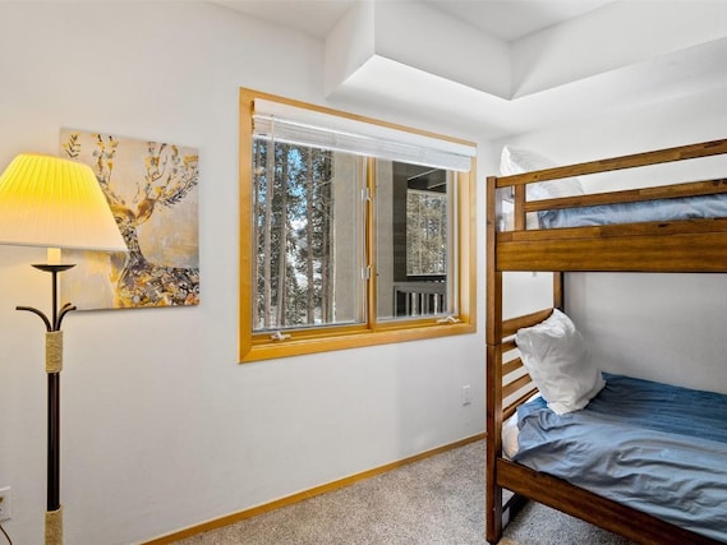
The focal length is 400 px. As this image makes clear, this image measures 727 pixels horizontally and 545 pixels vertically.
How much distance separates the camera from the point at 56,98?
147 cm

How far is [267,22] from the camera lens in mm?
1943

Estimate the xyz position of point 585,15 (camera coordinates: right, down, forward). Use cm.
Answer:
(111, -128, 203)

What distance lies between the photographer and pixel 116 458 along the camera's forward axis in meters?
1.60

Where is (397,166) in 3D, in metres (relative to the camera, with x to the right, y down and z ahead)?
(0.22, -0.69, 2.58)

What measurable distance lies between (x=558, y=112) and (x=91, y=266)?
8.75ft

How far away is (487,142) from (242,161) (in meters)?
1.88

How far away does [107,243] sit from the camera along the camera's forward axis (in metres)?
1.20

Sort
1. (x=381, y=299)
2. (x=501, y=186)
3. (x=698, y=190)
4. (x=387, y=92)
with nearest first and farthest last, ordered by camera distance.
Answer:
1. (x=698, y=190)
2. (x=501, y=186)
3. (x=387, y=92)
4. (x=381, y=299)

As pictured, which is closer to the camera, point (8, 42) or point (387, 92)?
point (8, 42)

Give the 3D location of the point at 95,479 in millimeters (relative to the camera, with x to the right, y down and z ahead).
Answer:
(-1087, 837, 1552)

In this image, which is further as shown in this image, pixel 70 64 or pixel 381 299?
pixel 381 299

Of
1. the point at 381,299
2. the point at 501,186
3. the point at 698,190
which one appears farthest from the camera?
the point at 381,299

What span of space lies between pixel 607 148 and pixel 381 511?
246 cm

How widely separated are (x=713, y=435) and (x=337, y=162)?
6.99 feet

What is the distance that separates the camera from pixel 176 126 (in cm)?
172

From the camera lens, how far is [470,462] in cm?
252

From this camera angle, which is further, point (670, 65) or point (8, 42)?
point (670, 65)

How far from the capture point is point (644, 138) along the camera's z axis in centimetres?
236

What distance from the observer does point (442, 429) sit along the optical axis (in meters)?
2.68

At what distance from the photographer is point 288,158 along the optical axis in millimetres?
2128

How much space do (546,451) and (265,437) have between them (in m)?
1.29

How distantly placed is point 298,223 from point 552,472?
165cm
